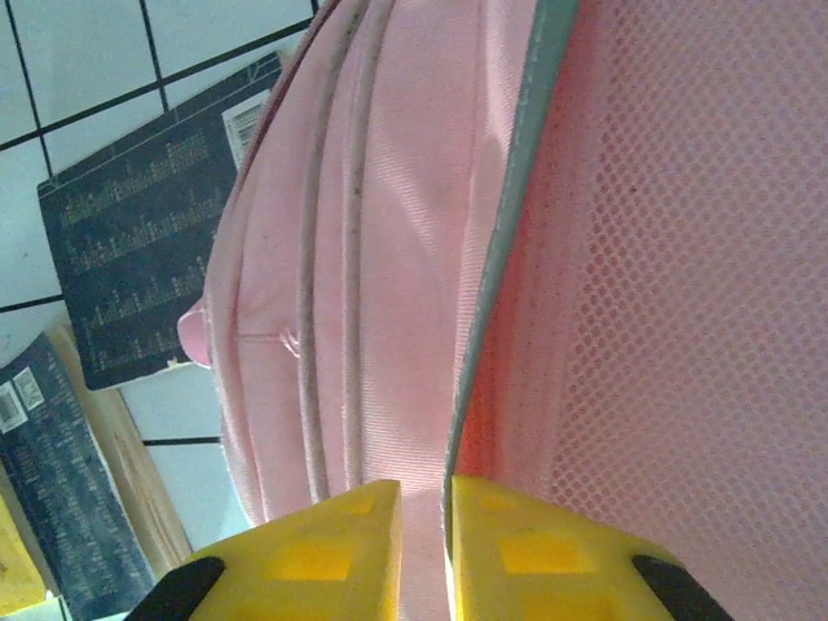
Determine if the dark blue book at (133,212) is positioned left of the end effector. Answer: Yes.
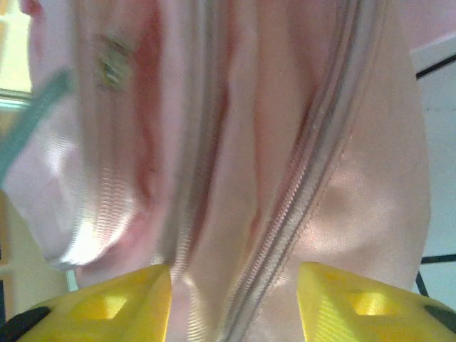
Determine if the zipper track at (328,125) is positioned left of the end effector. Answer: No.
